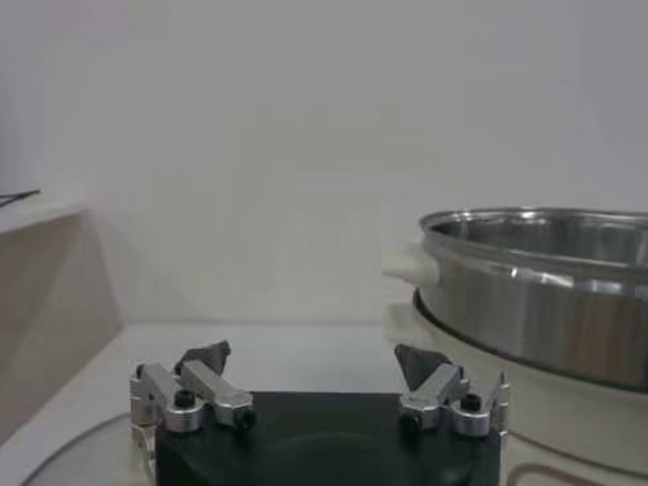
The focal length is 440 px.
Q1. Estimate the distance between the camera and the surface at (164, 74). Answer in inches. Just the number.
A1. 25.6

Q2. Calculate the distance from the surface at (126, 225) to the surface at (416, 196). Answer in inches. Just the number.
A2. 18.6

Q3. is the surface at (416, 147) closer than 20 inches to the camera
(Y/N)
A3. N

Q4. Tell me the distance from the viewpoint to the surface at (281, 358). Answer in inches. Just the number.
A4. 23.9

